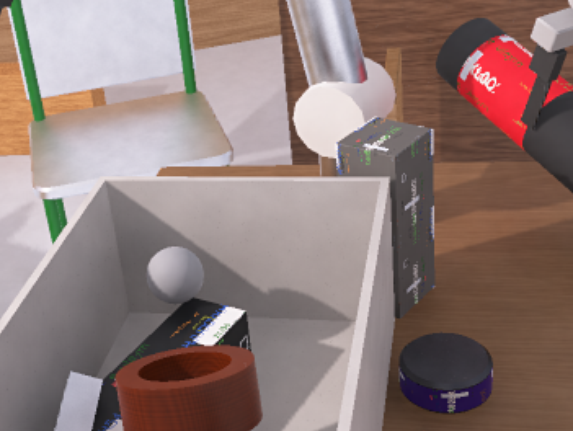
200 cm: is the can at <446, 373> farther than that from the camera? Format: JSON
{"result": false}
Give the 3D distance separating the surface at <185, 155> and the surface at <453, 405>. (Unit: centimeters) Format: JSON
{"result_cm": 129.7}
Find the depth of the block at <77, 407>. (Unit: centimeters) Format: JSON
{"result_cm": 81.8}
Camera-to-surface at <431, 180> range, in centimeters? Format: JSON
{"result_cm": 103.7}
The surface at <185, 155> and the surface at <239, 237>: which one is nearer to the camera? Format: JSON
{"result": "surface at <239, 237>"}
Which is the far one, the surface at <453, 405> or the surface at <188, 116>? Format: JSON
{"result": "surface at <188, 116>"}
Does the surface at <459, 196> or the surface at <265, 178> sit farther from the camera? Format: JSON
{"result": "surface at <459, 196>"}
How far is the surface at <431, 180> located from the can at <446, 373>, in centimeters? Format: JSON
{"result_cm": 21.5}
